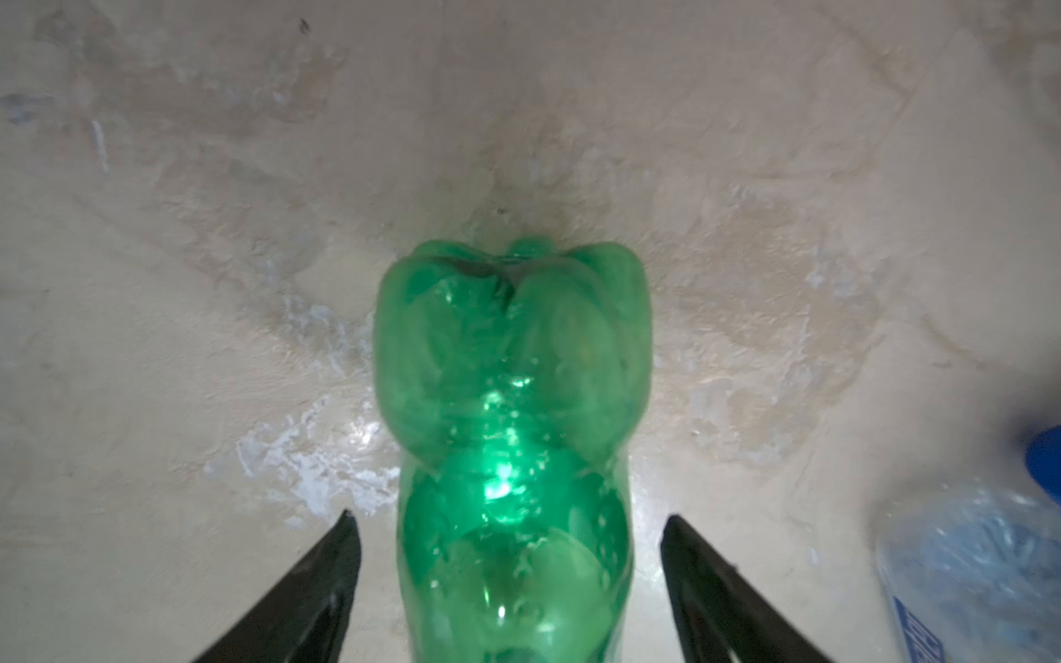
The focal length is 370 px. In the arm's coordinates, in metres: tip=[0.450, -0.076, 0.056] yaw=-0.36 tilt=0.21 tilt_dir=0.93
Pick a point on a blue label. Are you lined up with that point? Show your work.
Blue label: at (923, 643)
Going straight down, the gripper lands at: (500, 444)
Gap right in the picture ~ 0.160 m
Gap up in the picture ~ -0.072 m
Picture right, in the arm's axes = (cos(yaw), sin(yaw)) = (cos(-0.36), sin(-0.36)) = (0.936, -0.352)
Picture up, in the arm's axes = (-sin(yaw), cos(yaw)) = (0.352, 0.936)
Move = gap right * picture right + gap up * picture up = 0.160 * (0.936, -0.352) + (-0.072) * (0.352, 0.936) = (0.124, -0.124) m
Target = tip + move = (0.450, -0.076) + (0.124, -0.124) = (0.574, -0.200) m
Distance to move = sqrt(0.124**2 + (-0.124)**2) = 0.175 m
Lined up (within 0.02 m)? 0.175 >= 0.02, so no
